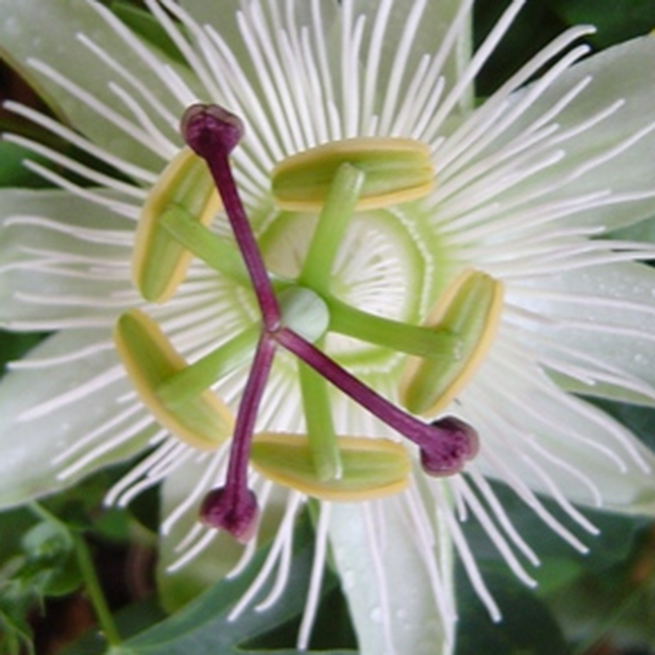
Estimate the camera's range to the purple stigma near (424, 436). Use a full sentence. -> The z-distance from the camera to the purple stigma near (424, 436) is 161 mm.
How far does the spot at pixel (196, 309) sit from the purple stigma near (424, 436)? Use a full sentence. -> From the purple stigma near (424, 436) to the spot at pixel (196, 309) it is 33 mm.
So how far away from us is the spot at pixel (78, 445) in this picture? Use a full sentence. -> The spot at pixel (78, 445) appears at a camera distance of 179 mm.
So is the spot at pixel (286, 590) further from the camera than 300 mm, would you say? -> no
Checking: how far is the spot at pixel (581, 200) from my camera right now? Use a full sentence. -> The spot at pixel (581, 200) has a depth from the camera of 163 mm.
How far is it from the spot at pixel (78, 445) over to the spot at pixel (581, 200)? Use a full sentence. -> The vector from the spot at pixel (78, 445) to the spot at pixel (581, 200) has a length of 51 mm.
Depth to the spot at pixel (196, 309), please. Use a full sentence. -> The camera is separated from the spot at pixel (196, 309) by 186 mm.
